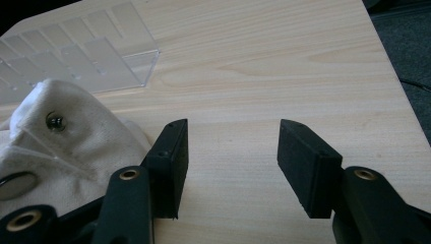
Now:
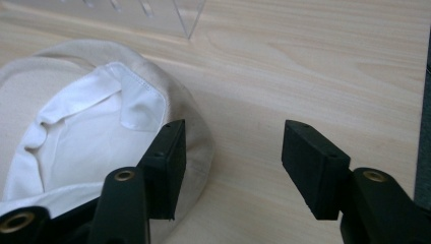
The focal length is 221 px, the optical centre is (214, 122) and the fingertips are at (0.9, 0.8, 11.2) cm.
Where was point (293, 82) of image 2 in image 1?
[248, 92]
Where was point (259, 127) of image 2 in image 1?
[219, 144]
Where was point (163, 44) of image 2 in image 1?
[121, 98]
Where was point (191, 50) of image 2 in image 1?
[147, 95]
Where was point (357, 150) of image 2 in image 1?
[342, 136]
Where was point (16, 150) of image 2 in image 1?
out of view
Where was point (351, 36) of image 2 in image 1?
[294, 39]
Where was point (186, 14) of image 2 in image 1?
[140, 70]
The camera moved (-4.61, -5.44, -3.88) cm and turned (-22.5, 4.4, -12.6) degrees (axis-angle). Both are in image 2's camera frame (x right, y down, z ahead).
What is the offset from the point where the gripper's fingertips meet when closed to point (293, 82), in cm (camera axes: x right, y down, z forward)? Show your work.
Same point in image 1: (248, 92)
Lens distortion: small
Corrected for the turn = (248, 92) rotated by (22.5, -4.4, 12.6) degrees = (251, 3)
Shift in y = 3 - 82 = -79 px
Pixels from centre = 3 - 122 = -119 px
Depth = (focal length * move down - pixels from centre * move ahead) / shift = (221 * (-5.44) - (-119) * (-3.88)) / (-79) = (-1202.24 - 461.72) / (-79) = -1663.96 / (-79) = 21.1 cm
Right of the camera = (x - centre x) * depth / focal length = (293 - 214) * 21.1 / 221 = 7.5 cm
Down from the camera = (y - centre y) * depth / focal length = (82 - 122) * 21.1 / 221 = -3.8 cm
From the fingertips = (right, down, depth) - fingertips = (7.5, -3.8, 21.1) - (0.9, 0.8, 11.2) = (6.6, -4.6, 9.9) cm
Between the fingers? no
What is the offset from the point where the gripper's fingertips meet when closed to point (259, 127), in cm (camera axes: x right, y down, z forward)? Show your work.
Same point in image 1: (219, 144)
Lens distortion: small
Corrected for the turn = (219, 144) rotated by (22.5, -4.4, 12.6) degrees = (207, 55)
Shift in y = 55 - 127 = -72 px
Pixels from centre = 55 - 122 = -67 px
Depth = (focal length * move down - pixels from centre * move ahead) / shift = (221 * (-5.44) - (-67) * (-3.88)) / (-72) = (-1202.24 - 259.96) / (-72) = -1462.2 / (-72) = 20.3 cm
Right of the camera = (x - centre x) * depth / focal length = (259 - 214) * 20.3 / 221 = 4.1 cm
Down from the camera = (y - centre y) * depth / focal length = (127 - 122) * 20.3 / 221 = 0.5 cm
From the fingertips = (right, down, depth) - fingertips = (4.1, 0.5, 20.3) - (0.9, 0.8, 11.2) = (3.2, -0.3, 9.1) cm
Between the fingers? no
